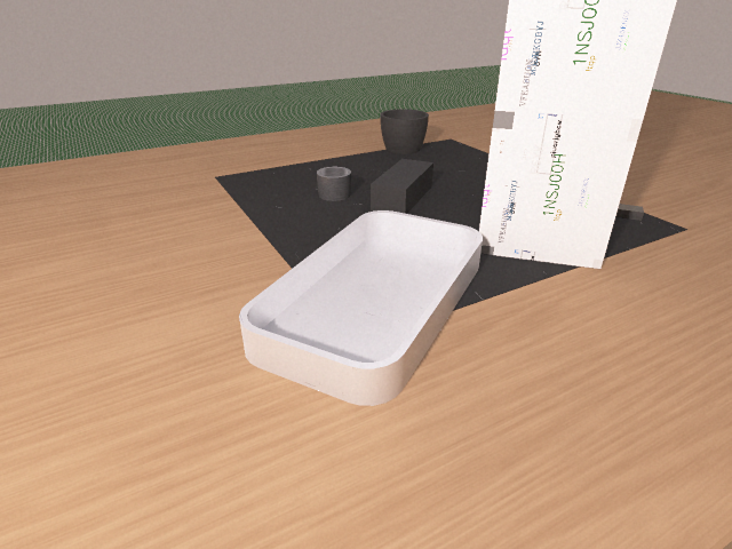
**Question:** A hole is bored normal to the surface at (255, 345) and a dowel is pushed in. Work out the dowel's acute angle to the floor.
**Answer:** 0°

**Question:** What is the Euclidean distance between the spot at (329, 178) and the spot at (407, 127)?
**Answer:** 6 inches

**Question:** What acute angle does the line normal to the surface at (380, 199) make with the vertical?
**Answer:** 90°

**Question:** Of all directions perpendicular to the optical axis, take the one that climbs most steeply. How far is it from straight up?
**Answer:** 31°

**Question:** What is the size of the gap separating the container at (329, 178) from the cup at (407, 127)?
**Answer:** 5 inches

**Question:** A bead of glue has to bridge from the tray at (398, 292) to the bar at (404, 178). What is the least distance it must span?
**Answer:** 2 inches

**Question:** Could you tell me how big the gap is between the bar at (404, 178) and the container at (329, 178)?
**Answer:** 1 inch

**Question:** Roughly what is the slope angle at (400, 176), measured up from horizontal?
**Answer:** 0°

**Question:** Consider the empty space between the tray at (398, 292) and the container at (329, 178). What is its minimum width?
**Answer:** 3 inches

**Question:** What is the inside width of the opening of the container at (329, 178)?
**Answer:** 1 inch

